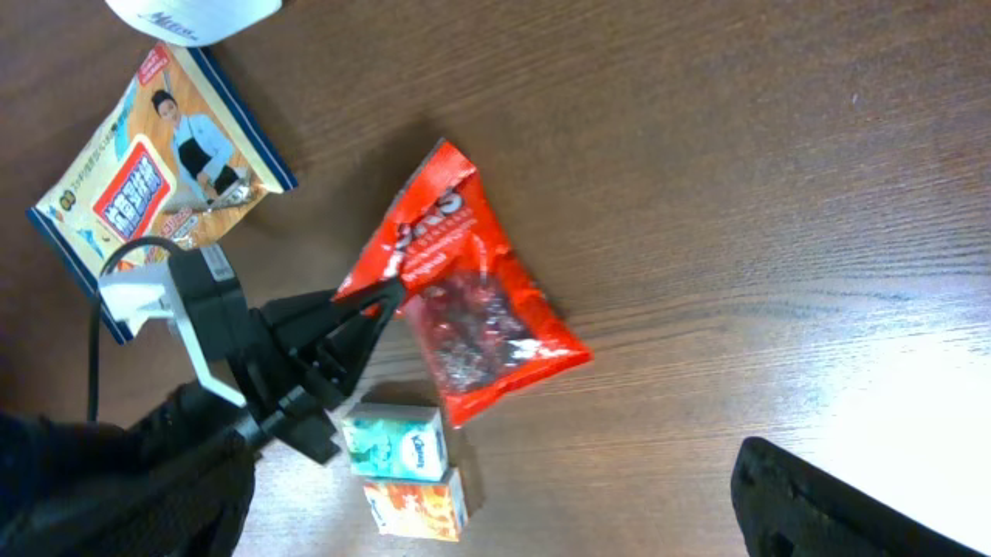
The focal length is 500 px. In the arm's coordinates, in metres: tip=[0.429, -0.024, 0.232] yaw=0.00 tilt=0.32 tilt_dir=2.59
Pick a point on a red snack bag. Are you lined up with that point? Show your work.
Red snack bag: pixel (497, 342)
Where the gripper would land: (596, 238)
Offset right in the picture: about -0.057 m
Offset up in the picture: about -0.066 m
Picture right, in the arm's axes = (cos(yaw), sin(yaw)) = (cos(0.00), sin(0.00)) = (1.000, 0.000)
Picture up, in the arm's axes = (-sin(yaw), cos(yaw)) = (0.000, 1.000)
Move = offset right * picture right + offset up * picture up = -0.057 * (1.000, 0.000) + (-0.066) * (0.000, 1.000) = (-0.057, -0.066) m
New position = tip + move = (0.429, -0.024) + (-0.057, -0.066) = (0.372, -0.090) m
Distance to move = sqrt((-0.057)^2 + (-0.066)^2) = 0.087 m
Lined up (within 0.02 m)? 0.087 >= 0.02, so no
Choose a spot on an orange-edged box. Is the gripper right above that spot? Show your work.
Orange-edged box: pixel (418, 508)
Where the gripper would land: (596, 238)
Offset right in the picture: about -0.120 m
Offset up in the picture: about -0.212 m
Picture right, in the arm's axes = (cos(yaw), sin(yaw)) = (cos(0.00), sin(0.00)) = (1.000, 0.000)
Picture up, in the arm's axes = (-sin(yaw), cos(yaw)) = (0.000, 1.000)
Move = offset right * picture right + offset up * picture up = -0.120 * (1.000, 0.000) + (-0.212) * (0.000, 1.000) = (-0.120, -0.212) m
New position = tip + move = (0.429, -0.024) + (-0.120, -0.212) = (0.309, -0.236) m
Distance to move = sqrt((-0.120)^2 + (-0.212)^2) = 0.244 m
Lined up (within 0.02 m)? 0.244 >= 0.02, so no
